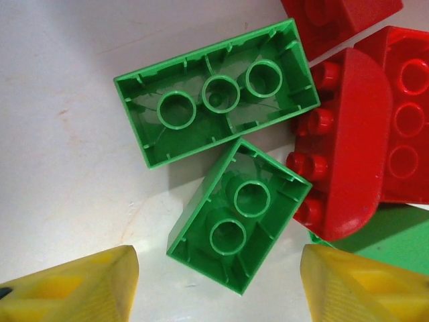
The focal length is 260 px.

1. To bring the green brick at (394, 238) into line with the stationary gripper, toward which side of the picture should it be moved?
left
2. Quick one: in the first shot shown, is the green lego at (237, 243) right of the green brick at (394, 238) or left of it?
left
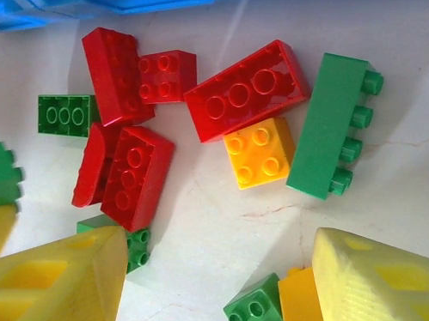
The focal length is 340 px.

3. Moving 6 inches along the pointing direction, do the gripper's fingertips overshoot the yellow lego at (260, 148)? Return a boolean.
true
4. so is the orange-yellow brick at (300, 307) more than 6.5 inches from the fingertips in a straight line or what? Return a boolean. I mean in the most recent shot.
false
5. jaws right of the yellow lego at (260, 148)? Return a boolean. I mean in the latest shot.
false
